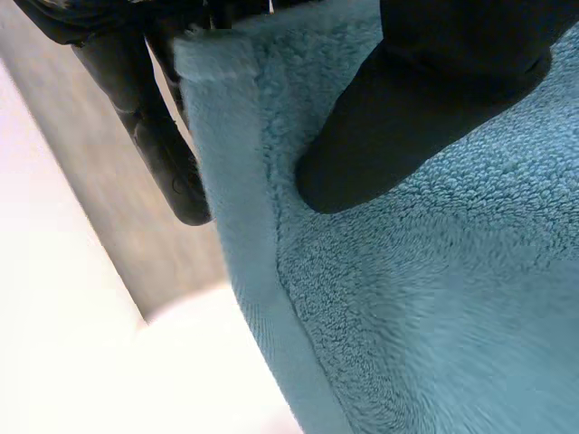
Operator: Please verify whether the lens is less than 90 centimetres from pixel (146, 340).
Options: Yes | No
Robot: Yes
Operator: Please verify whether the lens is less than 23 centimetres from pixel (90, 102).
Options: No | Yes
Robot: No
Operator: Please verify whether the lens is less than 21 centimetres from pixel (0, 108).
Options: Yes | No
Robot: No
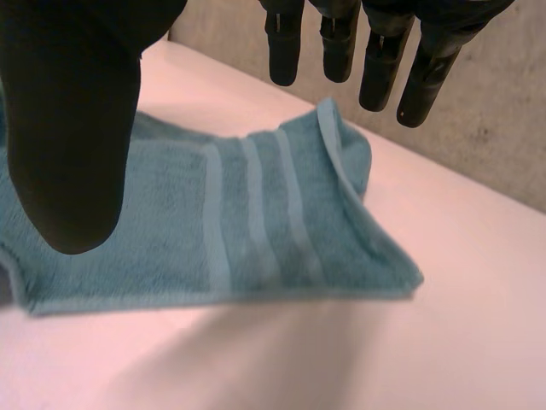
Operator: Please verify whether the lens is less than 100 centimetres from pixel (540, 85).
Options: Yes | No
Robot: Yes
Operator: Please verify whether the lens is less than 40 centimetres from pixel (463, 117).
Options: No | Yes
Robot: No
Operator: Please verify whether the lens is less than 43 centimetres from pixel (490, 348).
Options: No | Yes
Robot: Yes
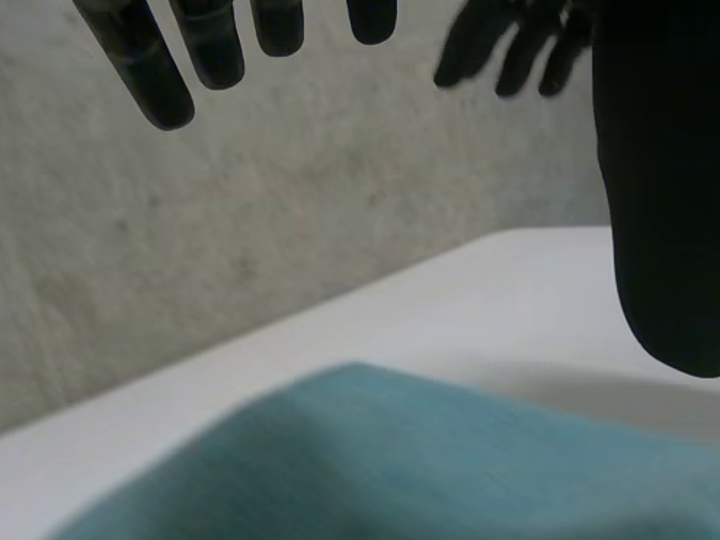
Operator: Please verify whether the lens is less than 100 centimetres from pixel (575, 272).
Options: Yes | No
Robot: Yes
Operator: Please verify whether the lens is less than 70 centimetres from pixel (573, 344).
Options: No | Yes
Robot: Yes
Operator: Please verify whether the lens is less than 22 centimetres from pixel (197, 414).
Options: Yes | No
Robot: No
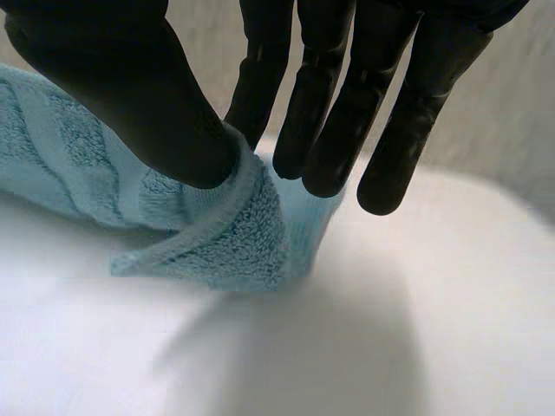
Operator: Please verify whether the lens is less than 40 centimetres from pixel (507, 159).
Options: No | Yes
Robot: No
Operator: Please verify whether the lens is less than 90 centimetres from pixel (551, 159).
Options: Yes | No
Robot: Yes
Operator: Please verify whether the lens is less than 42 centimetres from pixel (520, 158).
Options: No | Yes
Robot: No
